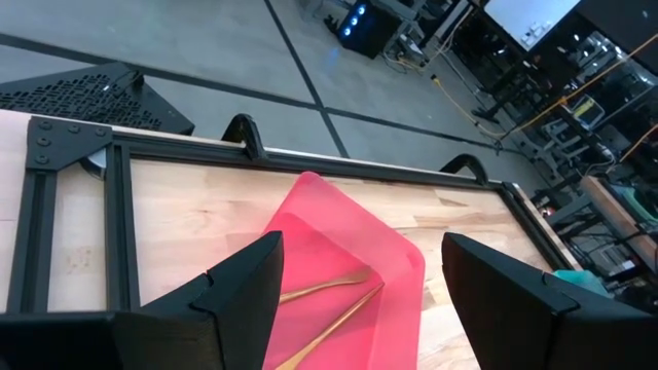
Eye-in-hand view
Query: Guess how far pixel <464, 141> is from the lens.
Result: The distance between the lens and pixel <464, 141> is 320.6 cm.
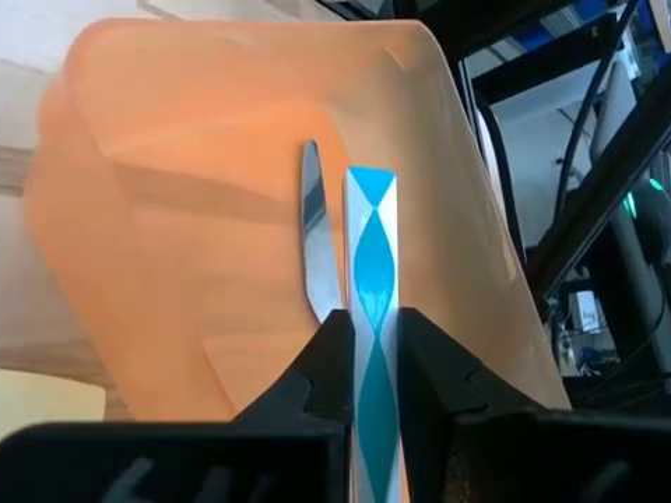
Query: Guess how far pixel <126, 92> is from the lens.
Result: The distance between the lens and pixel <126, 92> is 16.5 cm.
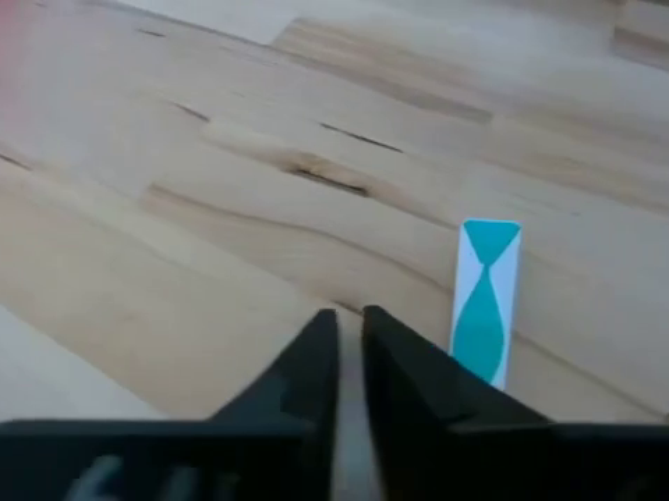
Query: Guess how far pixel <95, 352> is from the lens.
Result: The distance between the lens and pixel <95, 352> is 9.5 cm.
